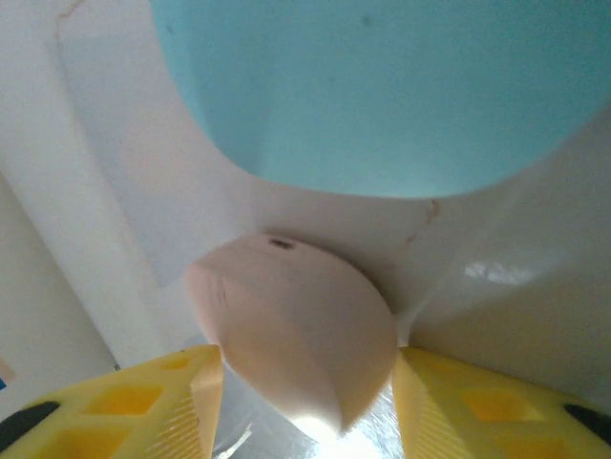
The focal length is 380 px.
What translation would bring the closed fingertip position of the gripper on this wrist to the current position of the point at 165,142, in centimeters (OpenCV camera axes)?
(-4.7, -6.2, 2.9)

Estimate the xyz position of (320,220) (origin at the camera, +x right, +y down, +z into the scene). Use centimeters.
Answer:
(0.4, -0.2, 8.8)

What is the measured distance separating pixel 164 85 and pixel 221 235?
4.9 cm

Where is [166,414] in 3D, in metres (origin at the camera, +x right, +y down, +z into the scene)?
(-0.022, 0.031, 0.061)

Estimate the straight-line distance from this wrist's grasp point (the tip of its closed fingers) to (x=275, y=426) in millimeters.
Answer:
115

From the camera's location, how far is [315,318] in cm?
7.2

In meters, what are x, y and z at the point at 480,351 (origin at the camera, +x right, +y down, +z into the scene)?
(0.035, 0.024, 0.073)

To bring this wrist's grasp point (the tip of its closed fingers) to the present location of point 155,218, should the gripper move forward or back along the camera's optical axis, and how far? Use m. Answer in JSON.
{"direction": "forward", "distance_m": 0.069}

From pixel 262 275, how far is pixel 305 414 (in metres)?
0.033

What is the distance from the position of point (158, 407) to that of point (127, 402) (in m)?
0.013

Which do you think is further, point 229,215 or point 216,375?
point 229,215

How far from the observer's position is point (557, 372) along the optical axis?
0.064 metres

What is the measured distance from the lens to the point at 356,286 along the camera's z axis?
78 mm

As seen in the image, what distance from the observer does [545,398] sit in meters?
0.065

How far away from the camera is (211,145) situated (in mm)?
105

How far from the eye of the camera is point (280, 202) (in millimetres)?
95

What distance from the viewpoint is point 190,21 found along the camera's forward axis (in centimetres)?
7.7

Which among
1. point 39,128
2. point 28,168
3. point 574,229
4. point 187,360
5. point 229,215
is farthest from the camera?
point 28,168

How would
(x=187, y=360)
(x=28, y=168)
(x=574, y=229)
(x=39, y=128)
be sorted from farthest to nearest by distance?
(x=28, y=168) > (x=39, y=128) > (x=187, y=360) > (x=574, y=229)

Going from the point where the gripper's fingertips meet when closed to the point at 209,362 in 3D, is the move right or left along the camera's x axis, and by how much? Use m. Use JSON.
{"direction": "left", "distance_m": 0.022}

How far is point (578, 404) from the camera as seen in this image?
2.49 inches

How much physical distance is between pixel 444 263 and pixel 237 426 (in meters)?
0.222

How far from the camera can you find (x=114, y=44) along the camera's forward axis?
4.56 inches

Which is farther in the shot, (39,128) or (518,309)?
(39,128)

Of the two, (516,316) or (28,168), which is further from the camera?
(28,168)

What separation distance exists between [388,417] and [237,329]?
56mm
